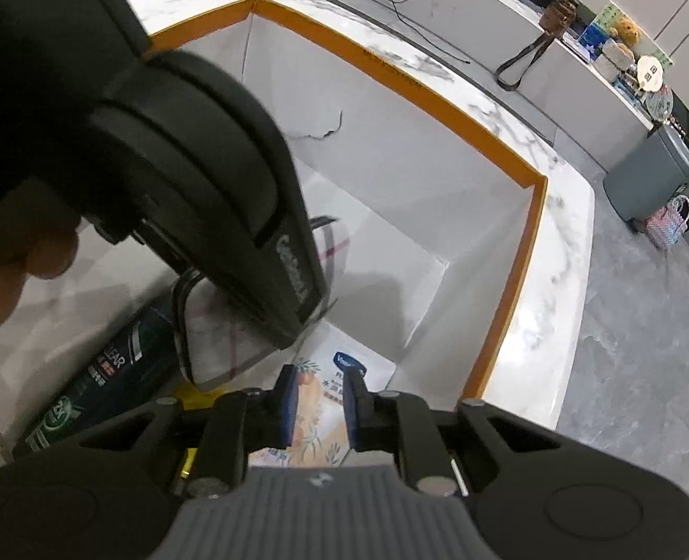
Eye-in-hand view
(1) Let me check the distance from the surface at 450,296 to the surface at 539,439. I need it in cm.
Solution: approximately 17.4 centimetres
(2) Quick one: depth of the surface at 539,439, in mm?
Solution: approximately 72 millimetres
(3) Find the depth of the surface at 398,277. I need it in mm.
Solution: approximately 277 millimetres
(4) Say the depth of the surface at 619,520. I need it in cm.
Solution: approximately 4.1 centimetres
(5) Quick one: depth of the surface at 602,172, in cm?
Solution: approximately 137.5 centimetres
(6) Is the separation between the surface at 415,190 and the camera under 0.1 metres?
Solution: nope
